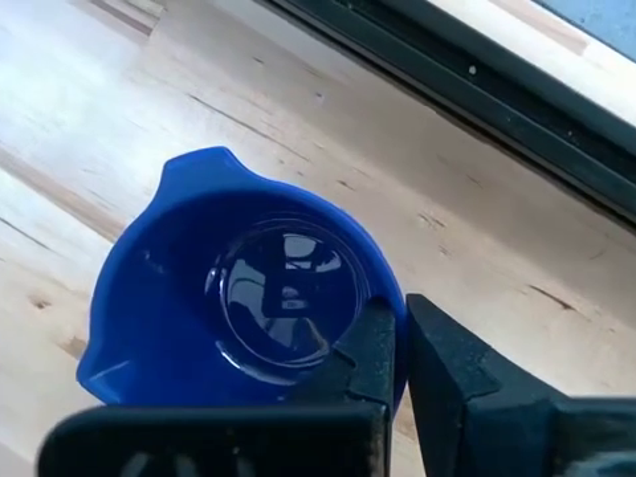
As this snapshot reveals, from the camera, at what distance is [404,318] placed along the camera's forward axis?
92mm

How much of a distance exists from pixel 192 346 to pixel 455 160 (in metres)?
0.10

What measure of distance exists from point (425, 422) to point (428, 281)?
6.7cm

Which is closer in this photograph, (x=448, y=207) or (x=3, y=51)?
(x=448, y=207)

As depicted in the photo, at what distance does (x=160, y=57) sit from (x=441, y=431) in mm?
145

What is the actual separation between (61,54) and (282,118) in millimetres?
83

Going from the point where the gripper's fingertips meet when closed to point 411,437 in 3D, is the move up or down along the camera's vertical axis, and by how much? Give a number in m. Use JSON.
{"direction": "down", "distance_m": 0.050}

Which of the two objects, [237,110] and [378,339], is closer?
[378,339]

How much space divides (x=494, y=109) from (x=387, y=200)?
4.3 cm

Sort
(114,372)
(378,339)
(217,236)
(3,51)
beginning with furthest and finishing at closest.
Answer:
(3,51), (217,236), (114,372), (378,339)

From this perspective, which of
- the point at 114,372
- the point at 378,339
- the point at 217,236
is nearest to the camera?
the point at 378,339

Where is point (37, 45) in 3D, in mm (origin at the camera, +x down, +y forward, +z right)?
(-68, 160, -98)

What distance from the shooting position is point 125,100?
15.5cm

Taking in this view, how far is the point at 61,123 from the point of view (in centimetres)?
16.0

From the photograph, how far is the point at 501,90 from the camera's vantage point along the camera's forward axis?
0.12 m

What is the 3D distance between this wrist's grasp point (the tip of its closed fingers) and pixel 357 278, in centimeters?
3.1

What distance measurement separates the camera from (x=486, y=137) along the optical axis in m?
0.13

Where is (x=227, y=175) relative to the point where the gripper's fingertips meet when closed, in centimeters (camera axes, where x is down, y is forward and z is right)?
(-3.4, 0.1, -4.3)

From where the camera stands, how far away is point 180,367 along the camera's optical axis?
0.13 m

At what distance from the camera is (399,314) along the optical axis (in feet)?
0.30

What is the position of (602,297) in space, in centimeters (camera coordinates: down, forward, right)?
(1.9, 13.0, 9.2)

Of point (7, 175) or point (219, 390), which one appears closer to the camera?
point (219, 390)

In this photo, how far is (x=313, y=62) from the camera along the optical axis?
0.467 feet

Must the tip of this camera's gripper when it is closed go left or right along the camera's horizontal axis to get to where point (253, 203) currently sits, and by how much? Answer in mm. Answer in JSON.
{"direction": "left", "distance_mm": 39}

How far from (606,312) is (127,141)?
171mm

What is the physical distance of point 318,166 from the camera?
0.474ft

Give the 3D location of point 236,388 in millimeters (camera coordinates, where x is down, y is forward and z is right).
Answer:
(47, 136, -25)
